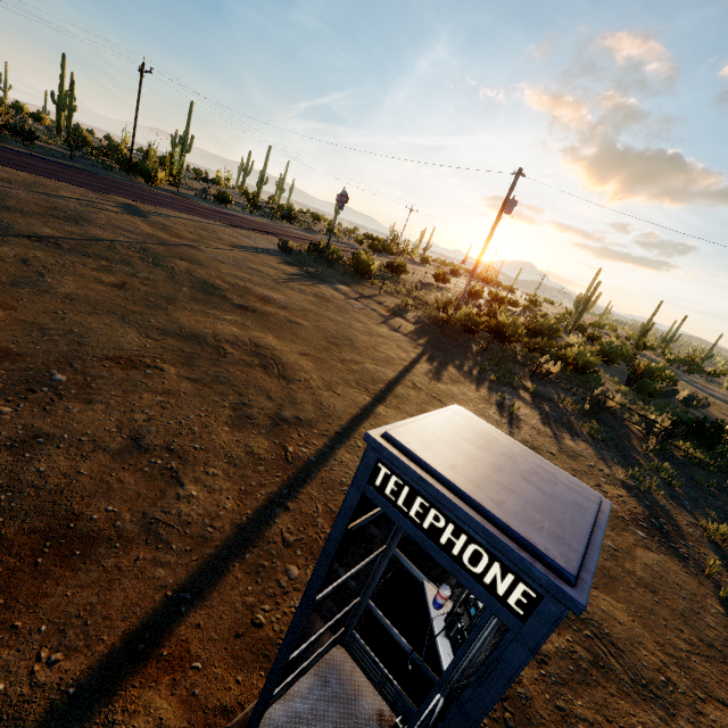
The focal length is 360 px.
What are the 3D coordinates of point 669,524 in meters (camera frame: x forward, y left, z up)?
(8.16, -6.84, -3.61)

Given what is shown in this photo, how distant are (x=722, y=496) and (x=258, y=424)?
14.3 meters

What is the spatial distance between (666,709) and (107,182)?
3051 centimetres

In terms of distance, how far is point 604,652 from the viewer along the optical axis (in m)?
4.47

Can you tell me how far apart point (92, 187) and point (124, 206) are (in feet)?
9.64

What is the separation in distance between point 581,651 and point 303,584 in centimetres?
348

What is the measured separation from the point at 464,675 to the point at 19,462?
4.80 metres

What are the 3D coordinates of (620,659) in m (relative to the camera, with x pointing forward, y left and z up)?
(4.46, -3.15, -3.62)

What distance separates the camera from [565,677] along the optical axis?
4000 mm

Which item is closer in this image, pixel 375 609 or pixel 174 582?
pixel 375 609

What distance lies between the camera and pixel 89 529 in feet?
11.9

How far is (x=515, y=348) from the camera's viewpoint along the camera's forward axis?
824 inches

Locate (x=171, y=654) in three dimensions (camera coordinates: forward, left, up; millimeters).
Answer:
(2932, 1553, -2341)

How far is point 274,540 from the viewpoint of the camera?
421 centimetres

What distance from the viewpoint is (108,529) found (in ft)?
12.1

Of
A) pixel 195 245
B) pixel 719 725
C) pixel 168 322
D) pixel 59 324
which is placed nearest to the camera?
pixel 719 725

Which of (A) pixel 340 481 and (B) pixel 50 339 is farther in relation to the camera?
(B) pixel 50 339

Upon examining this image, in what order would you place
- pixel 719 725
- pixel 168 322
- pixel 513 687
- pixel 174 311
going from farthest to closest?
pixel 174 311 > pixel 168 322 > pixel 719 725 > pixel 513 687

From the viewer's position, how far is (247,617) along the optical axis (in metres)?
3.40

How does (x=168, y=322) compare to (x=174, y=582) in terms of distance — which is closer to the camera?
(x=174, y=582)

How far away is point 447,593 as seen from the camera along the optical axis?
8.13ft

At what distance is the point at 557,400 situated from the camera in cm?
1418

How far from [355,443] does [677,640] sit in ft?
17.6
